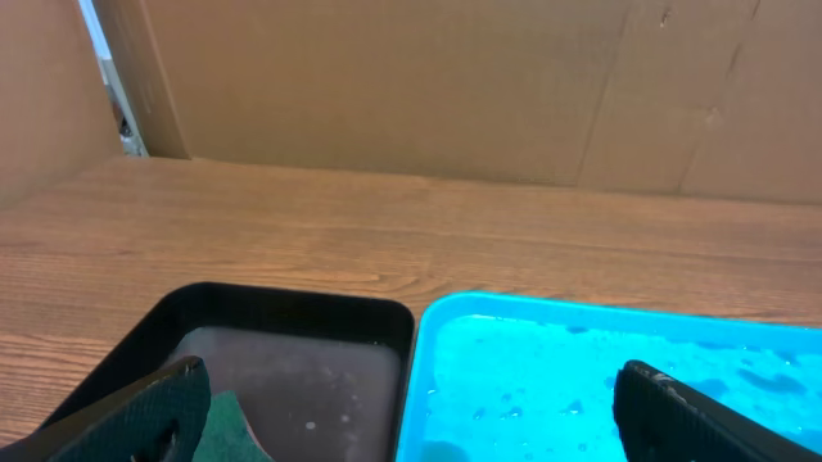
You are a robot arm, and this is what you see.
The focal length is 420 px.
Image up/down needed from the gripper's centerline for the green sponge at (226, 430) ... down
gripper lateral delta to the narrow black tray at (296, 372) ... left: 8.3 cm
forward TCP travel left to the green sponge at (226, 430) ... 8.4 cm
tool tip to the narrow black tray at (296, 372) along axis ... 15.2 cm
